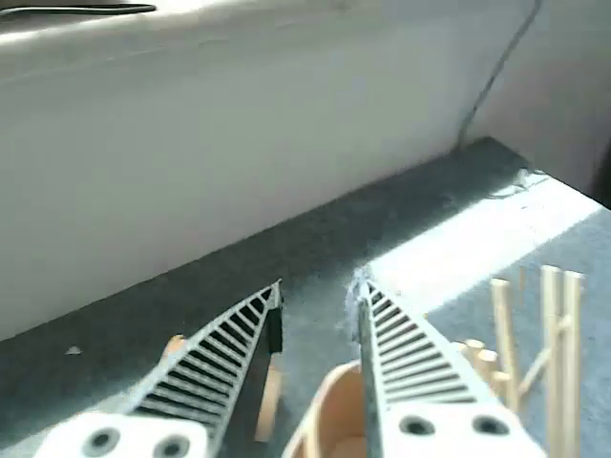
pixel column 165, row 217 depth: 42.1 cm
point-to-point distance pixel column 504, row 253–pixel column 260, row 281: 28.5 cm
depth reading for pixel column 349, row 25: 40.8 cm
